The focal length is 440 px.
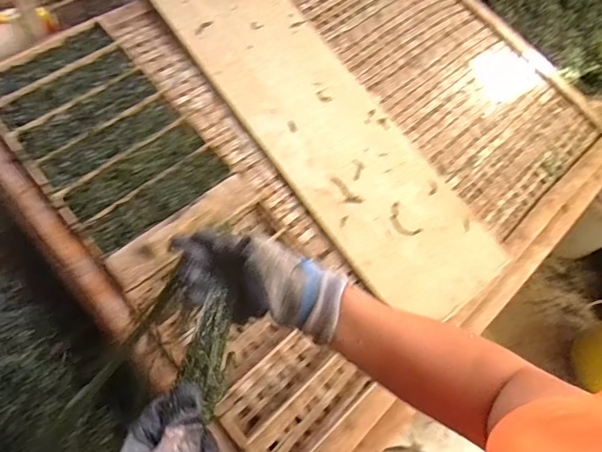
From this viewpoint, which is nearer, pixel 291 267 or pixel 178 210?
pixel 291 267

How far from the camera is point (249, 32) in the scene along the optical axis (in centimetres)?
78.2

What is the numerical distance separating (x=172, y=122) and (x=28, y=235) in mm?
261

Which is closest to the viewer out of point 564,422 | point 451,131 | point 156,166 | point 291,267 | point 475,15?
point 564,422

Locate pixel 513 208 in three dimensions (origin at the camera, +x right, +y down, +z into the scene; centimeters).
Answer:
(37.9, -3.2, 80.4)

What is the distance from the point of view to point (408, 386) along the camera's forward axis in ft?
1.259

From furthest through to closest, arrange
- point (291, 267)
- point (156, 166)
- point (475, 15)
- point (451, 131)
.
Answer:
1. point (475, 15)
2. point (451, 131)
3. point (156, 166)
4. point (291, 267)

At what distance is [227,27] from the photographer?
77.5 centimetres

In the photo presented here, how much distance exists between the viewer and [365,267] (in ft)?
2.184

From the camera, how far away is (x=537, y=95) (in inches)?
35.83

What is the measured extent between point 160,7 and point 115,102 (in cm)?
21.8

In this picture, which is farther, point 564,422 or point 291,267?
point 291,267

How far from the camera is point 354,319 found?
406 mm

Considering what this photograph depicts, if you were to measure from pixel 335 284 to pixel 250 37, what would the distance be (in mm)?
543

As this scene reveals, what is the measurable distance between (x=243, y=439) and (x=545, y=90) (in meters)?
0.866

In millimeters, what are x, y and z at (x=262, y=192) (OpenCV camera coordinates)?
(-61, -52, 684)

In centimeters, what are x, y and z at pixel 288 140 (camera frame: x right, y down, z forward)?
(-2.2, -14.0, 71.9)

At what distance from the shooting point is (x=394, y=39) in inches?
34.70

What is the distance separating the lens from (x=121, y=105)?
2.175 ft

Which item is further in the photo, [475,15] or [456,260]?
[475,15]

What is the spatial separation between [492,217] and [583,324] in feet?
3.253

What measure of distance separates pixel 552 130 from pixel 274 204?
0.592m

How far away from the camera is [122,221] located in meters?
0.597
